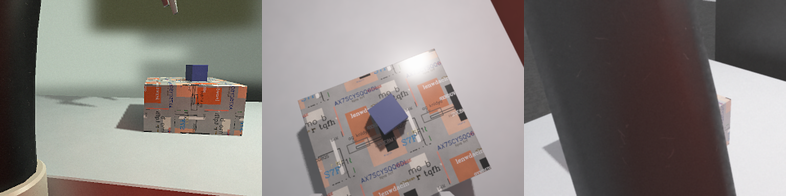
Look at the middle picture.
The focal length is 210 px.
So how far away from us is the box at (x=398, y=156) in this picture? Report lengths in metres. 0.288
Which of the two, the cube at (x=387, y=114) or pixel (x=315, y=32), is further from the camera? pixel (x=315, y=32)
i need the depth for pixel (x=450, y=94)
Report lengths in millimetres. 303
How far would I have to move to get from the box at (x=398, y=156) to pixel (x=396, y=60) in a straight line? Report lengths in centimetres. 19.6
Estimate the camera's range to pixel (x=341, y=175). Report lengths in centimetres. 28.5
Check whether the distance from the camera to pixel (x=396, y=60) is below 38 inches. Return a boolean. True
